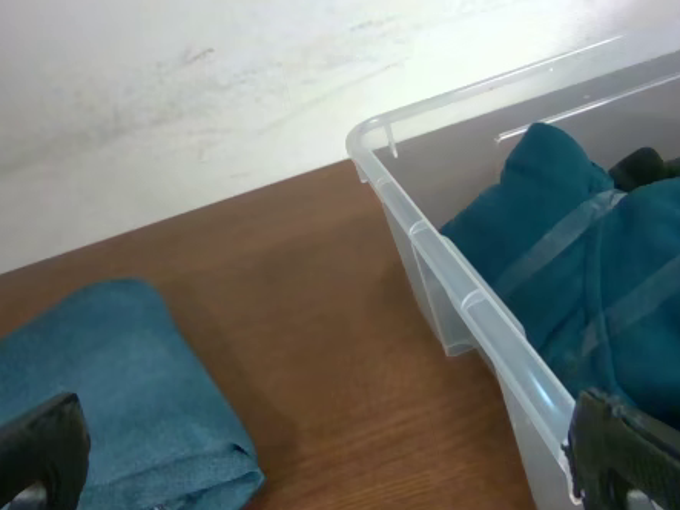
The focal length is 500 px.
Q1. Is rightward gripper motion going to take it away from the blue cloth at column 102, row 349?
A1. yes

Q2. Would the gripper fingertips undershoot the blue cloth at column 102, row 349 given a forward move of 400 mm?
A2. no

